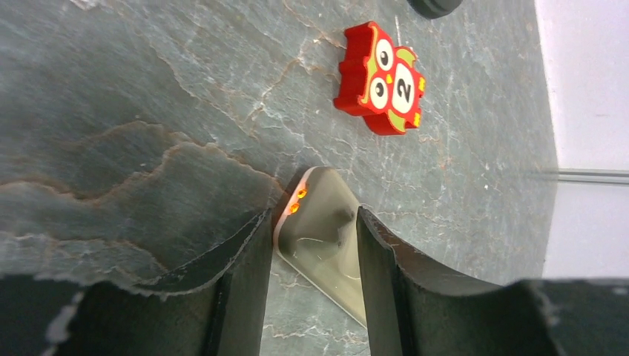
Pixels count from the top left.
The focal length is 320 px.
Could you work out how far sideways the hand has to go to line up with the red owl gadget located at [383, 84]?

4 centimeters right

how far till the fingertips are even with the red owl gadget located at [383, 84]

~8 centimeters

